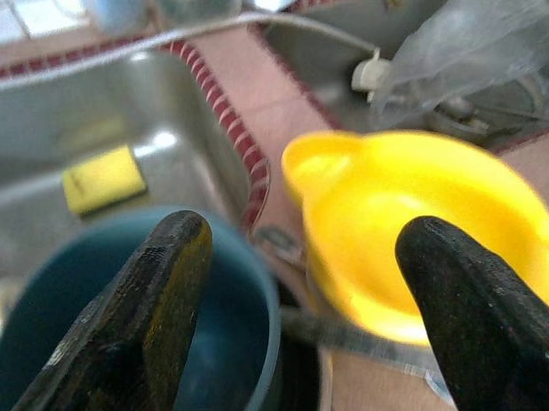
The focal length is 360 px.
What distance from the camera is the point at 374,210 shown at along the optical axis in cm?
20.4

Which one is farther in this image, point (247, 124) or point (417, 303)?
point (247, 124)

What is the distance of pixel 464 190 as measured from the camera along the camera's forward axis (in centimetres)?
18.7

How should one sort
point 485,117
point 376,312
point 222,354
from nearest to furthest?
1. point 376,312
2. point 222,354
3. point 485,117

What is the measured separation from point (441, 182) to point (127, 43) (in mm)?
385

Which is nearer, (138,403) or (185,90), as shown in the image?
(138,403)

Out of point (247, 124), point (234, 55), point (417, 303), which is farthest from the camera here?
point (234, 55)

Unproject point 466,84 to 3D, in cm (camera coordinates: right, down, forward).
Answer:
(26.9, -16.9, 49.4)

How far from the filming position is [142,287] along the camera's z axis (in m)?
0.066

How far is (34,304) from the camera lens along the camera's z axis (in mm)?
116

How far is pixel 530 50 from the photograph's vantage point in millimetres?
492

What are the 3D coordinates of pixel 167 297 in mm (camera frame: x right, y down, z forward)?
(-20, 18, 68)

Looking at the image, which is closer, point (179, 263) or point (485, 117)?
point (179, 263)

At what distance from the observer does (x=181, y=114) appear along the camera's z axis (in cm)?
47.4

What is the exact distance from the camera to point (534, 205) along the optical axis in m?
0.157

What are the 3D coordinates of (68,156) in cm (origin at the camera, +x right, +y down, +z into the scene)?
(-27.7, -6.6, 48.2)

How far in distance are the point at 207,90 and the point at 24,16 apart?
26.9cm

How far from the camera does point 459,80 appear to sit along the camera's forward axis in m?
0.494

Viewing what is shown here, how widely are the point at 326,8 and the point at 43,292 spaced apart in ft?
1.585

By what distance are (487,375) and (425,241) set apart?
33 mm

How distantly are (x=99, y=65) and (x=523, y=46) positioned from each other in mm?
560

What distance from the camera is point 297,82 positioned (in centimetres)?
34.6
